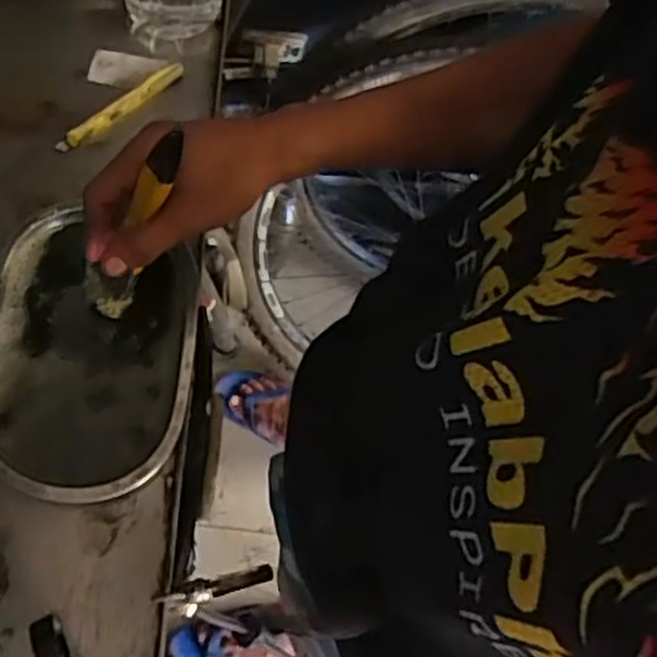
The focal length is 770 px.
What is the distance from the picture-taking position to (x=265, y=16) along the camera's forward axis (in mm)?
1259

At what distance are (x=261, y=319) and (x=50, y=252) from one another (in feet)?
2.565

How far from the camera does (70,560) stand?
516 mm

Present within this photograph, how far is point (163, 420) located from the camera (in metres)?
0.549

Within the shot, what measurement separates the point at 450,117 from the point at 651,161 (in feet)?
0.746

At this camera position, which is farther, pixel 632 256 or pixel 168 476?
pixel 168 476

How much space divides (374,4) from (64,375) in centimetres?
94.6

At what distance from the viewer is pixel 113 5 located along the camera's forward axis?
0.659 metres

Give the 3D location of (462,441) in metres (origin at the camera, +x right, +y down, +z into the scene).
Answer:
(0.053, 0.045, 0.351)

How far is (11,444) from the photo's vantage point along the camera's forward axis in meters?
0.511

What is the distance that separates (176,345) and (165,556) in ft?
0.473

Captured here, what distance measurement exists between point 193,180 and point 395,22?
75.3 centimetres

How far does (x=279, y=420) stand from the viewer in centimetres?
139.9

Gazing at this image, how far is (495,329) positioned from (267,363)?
3.726 feet

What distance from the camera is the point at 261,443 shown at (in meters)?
1.391

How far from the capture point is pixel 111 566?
521 mm

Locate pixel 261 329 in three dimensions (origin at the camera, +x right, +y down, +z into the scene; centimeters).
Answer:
(-12.4, -0.2, 135.4)

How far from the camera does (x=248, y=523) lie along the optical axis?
136.6 centimetres

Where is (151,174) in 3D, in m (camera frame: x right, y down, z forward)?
(-0.108, -0.093, 0.448)
